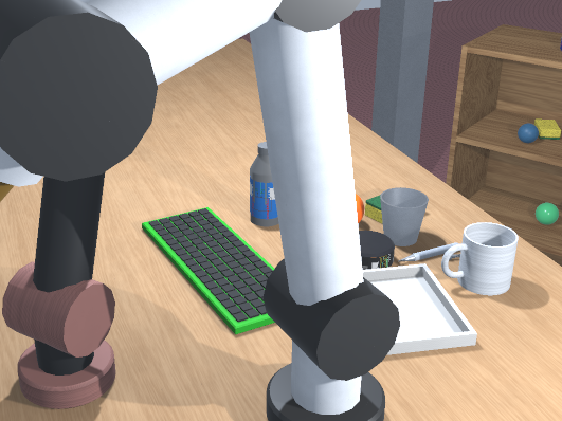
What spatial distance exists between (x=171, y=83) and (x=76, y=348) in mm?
1283

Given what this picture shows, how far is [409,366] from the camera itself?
1.095 metres

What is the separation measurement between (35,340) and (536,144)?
1.775 metres

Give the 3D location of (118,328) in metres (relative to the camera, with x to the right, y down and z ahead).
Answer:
(-0.233, 0.169, 1.156)

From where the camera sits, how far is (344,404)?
95.4cm

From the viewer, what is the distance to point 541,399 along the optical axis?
1.043 metres

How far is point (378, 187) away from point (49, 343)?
80.2 cm

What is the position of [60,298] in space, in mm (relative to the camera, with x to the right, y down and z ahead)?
(-260, 105, 949)

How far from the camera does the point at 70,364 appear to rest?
1000mm

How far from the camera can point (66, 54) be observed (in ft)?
1.597

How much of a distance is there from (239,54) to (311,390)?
1595 millimetres

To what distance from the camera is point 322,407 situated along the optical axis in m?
0.949

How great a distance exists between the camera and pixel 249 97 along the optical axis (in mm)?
2046

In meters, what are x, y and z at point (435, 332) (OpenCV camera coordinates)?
(0.216, 0.171, 1.160)

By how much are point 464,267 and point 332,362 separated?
1.448 feet

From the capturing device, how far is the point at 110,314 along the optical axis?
1013 millimetres

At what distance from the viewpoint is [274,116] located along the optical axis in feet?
2.546

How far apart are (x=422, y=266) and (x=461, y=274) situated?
61mm
